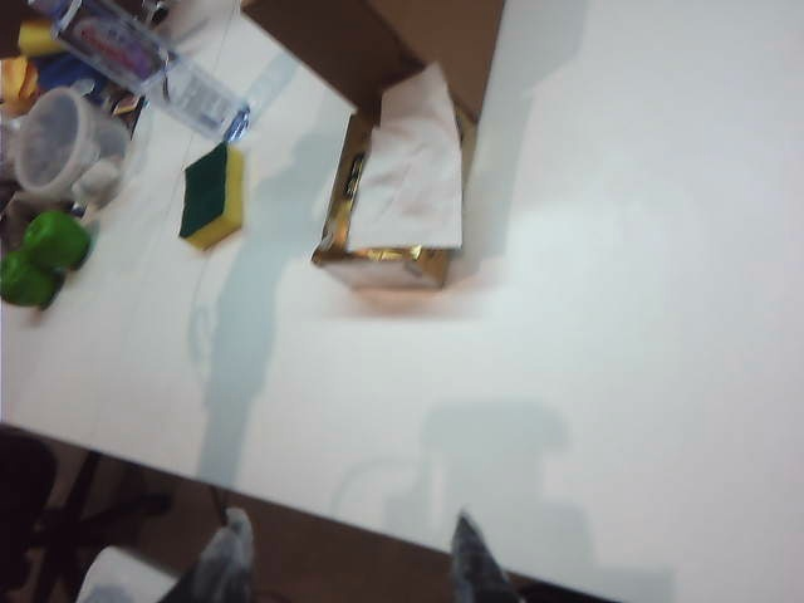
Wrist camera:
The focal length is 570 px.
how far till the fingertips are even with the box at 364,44 ~0.375 m
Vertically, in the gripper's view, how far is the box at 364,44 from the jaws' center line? 0.024 m up
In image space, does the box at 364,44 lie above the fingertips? yes
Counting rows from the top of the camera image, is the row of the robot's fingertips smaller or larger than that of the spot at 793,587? smaller
